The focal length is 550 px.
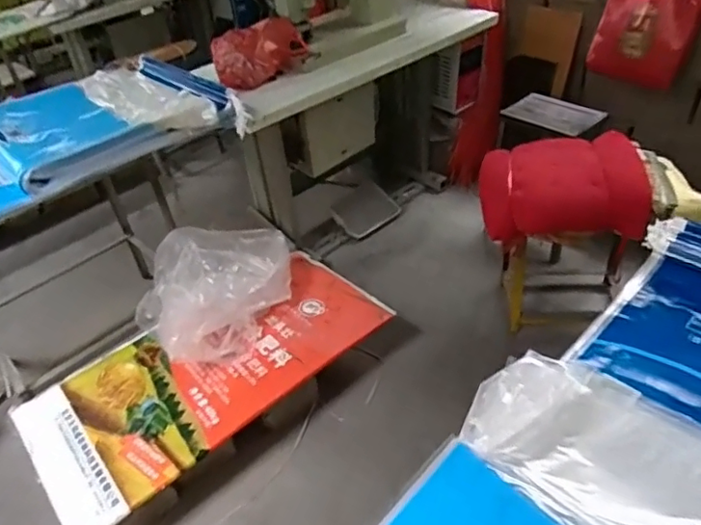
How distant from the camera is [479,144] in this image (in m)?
2.57

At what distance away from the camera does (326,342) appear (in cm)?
167.2

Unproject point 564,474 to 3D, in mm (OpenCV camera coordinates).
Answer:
(250, 248, 659)

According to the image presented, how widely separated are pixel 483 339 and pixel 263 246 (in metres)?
0.74

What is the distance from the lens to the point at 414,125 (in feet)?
7.81

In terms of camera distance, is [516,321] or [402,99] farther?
[402,99]

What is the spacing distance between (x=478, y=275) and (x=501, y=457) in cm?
171.3

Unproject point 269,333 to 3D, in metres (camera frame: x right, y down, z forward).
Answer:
(-0.245, 0.215, 1.674)

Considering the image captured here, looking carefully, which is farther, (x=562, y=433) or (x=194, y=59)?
(x=194, y=59)

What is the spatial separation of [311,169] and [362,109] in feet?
0.99

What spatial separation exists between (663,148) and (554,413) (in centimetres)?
183.2

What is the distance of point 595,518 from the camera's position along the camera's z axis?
616 millimetres

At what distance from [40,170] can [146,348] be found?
64.8 cm

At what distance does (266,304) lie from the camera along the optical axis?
1.68 m

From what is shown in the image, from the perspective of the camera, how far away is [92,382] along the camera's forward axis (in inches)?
63.63

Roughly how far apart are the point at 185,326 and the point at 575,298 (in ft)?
4.37

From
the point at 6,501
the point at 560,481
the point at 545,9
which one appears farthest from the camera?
the point at 545,9

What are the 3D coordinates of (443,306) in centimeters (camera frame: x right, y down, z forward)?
(38.4, 18.4, 231.9)

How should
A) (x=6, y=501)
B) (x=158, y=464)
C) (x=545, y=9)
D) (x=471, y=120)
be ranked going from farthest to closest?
(x=471, y=120), (x=545, y=9), (x=6, y=501), (x=158, y=464)

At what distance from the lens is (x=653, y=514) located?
2.025 feet

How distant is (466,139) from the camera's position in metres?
2.57

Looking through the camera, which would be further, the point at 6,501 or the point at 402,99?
the point at 402,99

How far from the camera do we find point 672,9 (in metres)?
1.79
